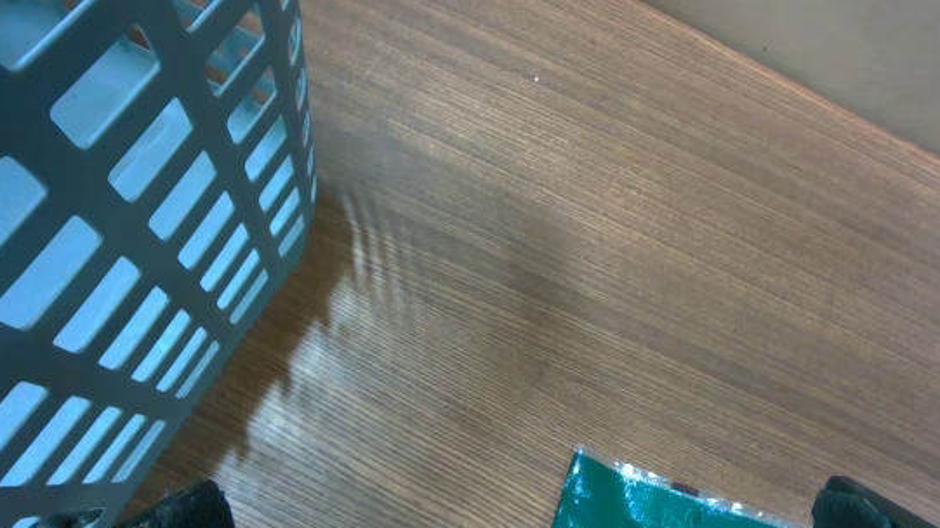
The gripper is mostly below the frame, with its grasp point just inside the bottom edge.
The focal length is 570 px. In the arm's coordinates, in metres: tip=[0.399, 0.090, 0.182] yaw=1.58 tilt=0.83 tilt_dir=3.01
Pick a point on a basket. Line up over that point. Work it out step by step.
Basket: at (145, 178)
Where the gripper would land: (463, 522)
Gap right in the image ≈ -0.094 m
Gap up in the image ≈ 0.081 m
Image right, in the arm's axes = (cos(yaw), sin(yaw)) = (cos(1.58), sin(1.58)) = (-0.009, 1.000)
Image up, in the arm's axes = (-sin(yaw), cos(yaw)) = (-1.000, -0.009)
Move = gap right · image right + gap up · image up = -0.094 · (-0.009, 1.000) + 0.081 · (-1.000, -0.009) = (-0.080, -0.095) m
New position = tip + move = (0.399, 0.090) + (-0.080, -0.095) = (0.319, -0.005) m
Length of the move = √((-0.080)² + (-0.095)²) = 0.124 m
Lined up before the move (within 0.02 m)? 0.124 ≥ 0.02, so no
